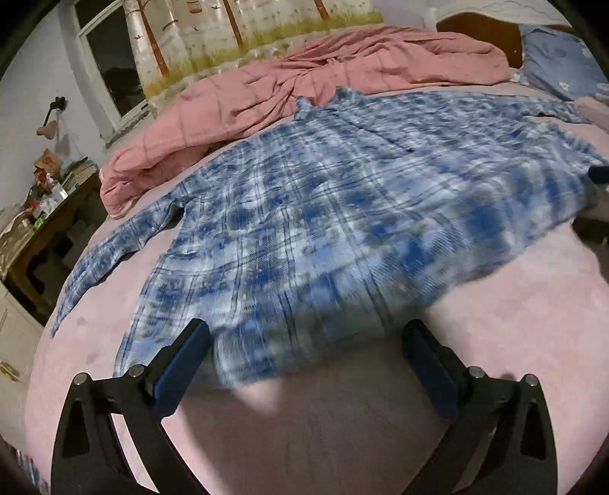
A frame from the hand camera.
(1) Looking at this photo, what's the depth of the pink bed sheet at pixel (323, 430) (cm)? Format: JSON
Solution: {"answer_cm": 7.8}
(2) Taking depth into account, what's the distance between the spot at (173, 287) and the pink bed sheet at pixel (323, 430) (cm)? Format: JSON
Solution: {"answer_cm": 15.8}
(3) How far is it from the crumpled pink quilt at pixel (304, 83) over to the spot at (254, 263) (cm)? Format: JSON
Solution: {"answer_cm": 66.4}
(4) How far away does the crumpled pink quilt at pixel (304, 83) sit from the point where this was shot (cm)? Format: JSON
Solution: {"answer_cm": 57.0}
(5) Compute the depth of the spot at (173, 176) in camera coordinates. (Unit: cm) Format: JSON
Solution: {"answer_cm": 58.5}
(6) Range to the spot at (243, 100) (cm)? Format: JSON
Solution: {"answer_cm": 56.1}
